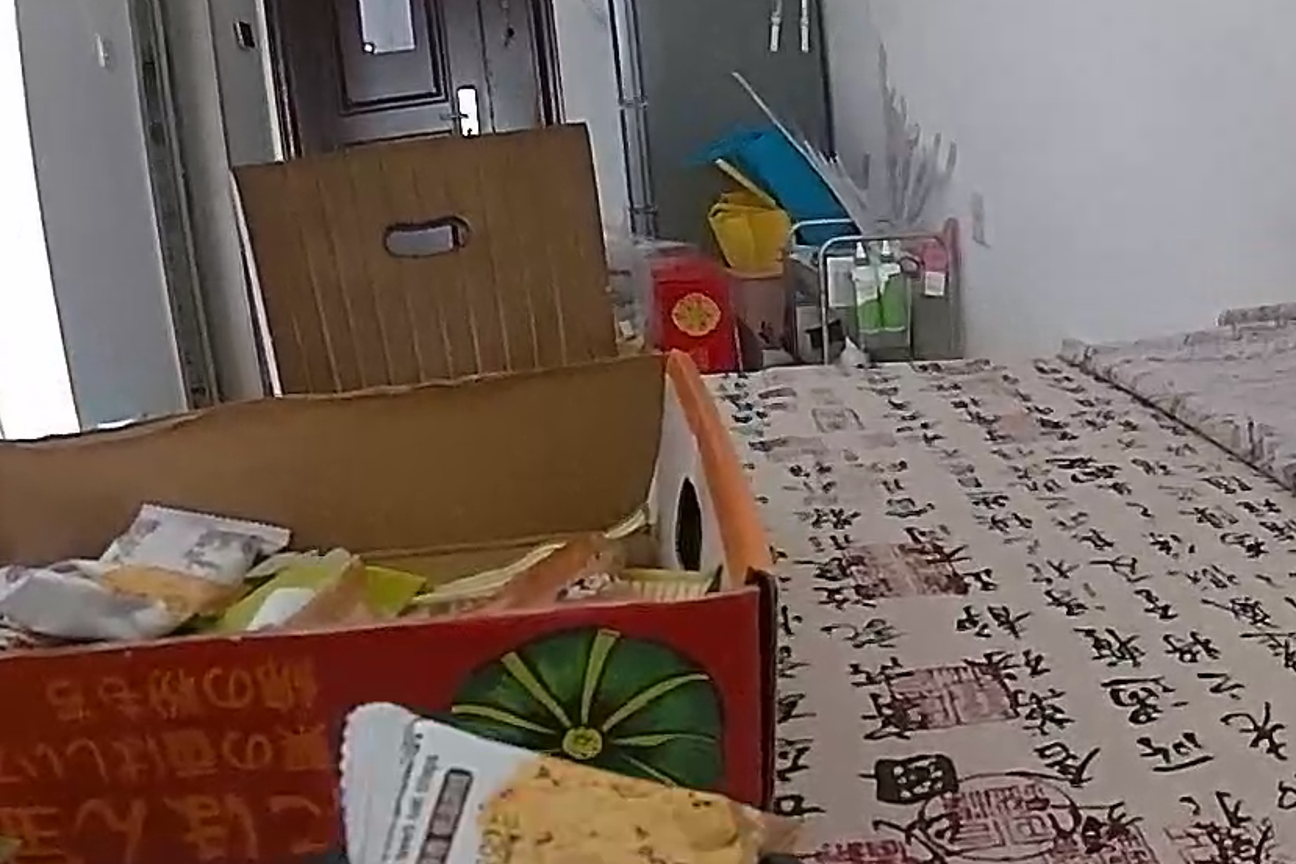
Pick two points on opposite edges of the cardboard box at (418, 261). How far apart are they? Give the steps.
Real size ~ 37.3 cm
Opposite edges: (257, 284), (601, 236)
Size in pixels = sqrt((601 - 257)**2 + (284 - 236)**2) = 347 px
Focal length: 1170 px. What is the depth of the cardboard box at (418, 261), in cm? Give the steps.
Depth = focal length * real size / size in pixels = 1170 * 37.3 / 347 = 125.8 cm
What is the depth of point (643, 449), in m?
0.430
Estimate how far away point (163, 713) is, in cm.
22.3
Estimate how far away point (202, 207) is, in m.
3.738
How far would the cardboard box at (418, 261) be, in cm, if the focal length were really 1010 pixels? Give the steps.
Depth = focal length * real size / size in pixels = 1010 * 37.3 / 347 = 108.6 cm
